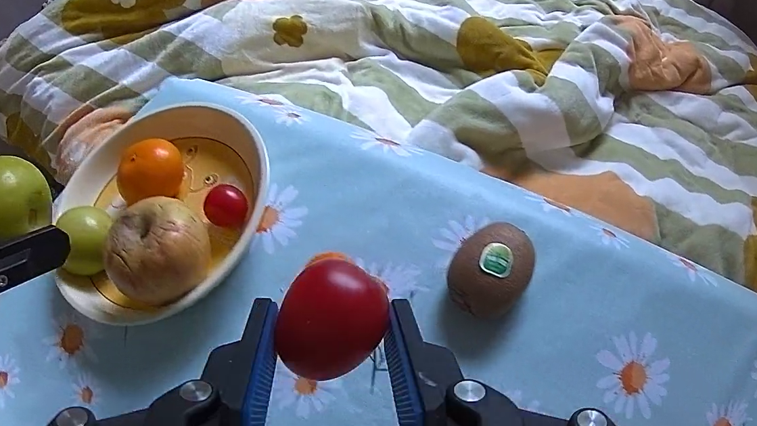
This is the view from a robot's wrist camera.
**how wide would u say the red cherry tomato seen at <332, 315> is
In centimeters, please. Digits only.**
2.8

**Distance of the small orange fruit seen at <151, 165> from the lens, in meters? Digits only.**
0.297

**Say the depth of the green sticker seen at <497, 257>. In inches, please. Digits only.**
9.0

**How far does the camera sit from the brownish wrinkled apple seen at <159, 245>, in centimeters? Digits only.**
23.2

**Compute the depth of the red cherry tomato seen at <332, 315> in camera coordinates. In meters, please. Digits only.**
0.107

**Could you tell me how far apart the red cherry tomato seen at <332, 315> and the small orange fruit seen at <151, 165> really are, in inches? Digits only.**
9.5

